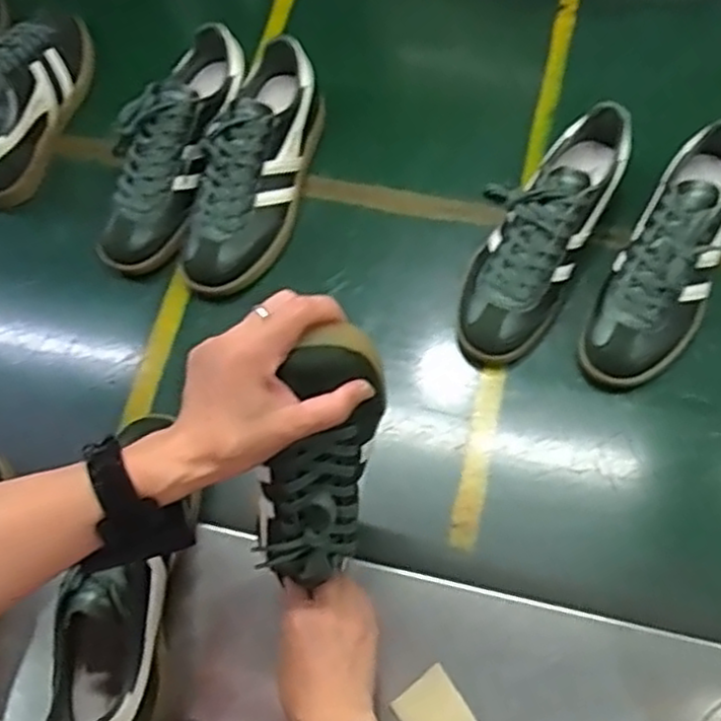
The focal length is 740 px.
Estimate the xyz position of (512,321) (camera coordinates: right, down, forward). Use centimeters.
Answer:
(14.8, -3.7, 70.6)

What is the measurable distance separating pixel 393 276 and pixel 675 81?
1.565 ft

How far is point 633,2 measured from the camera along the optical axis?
911mm

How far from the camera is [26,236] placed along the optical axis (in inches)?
33.38

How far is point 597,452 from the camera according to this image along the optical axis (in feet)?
2.30

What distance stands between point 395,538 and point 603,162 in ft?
1.44

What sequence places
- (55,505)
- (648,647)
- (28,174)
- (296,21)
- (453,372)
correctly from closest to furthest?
(55,505) → (648,647) → (453,372) → (28,174) → (296,21)

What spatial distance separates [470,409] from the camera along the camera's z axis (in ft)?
2.37

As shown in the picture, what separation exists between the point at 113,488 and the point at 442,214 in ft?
1.64

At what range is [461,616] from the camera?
0.63 metres

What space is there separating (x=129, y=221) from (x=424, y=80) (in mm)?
485

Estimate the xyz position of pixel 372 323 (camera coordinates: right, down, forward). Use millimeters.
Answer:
(14, -37, 758)

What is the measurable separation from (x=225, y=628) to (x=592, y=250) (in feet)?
2.04

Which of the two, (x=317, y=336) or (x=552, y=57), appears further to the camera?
(x=552, y=57)

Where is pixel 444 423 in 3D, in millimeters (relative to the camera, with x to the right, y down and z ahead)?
(84, 61, 719)

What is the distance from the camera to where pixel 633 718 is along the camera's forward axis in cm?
57.7

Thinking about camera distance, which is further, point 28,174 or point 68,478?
point 28,174

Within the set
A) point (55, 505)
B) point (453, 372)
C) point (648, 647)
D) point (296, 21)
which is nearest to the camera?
point (55, 505)

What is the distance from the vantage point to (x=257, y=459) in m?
0.45

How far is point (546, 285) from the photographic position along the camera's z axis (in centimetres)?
70.3

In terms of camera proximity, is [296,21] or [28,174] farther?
[296,21]

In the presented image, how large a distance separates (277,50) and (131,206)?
226mm

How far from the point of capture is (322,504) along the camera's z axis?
1.591 feet
